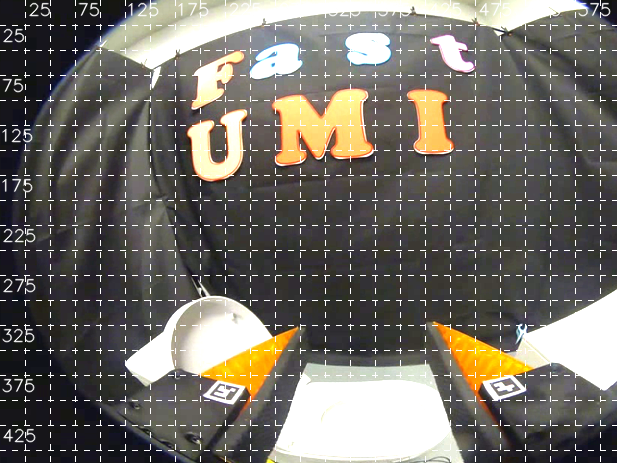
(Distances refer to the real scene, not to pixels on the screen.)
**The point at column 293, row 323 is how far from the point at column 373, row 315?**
approx. 44.0 cm

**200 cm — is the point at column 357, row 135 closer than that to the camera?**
yes

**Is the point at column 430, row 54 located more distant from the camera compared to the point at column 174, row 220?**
no

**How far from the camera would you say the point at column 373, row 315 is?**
approx. 109.4 cm

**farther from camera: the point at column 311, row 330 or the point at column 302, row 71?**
the point at column 311, row 330

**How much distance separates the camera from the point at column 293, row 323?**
approx. 123.9 cm

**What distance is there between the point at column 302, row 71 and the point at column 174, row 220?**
approx. 104.7 cm

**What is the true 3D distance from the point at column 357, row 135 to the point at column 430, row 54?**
approx. 61.5 cm

